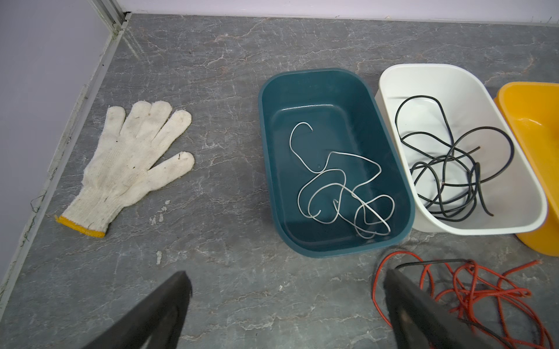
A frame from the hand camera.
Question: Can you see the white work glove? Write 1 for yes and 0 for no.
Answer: 1

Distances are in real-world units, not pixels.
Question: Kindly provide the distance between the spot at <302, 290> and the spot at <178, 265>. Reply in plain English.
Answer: Straight-line distance, the spot at <302, 290> to the spot at <178, 265>: 16.1 centimeters.

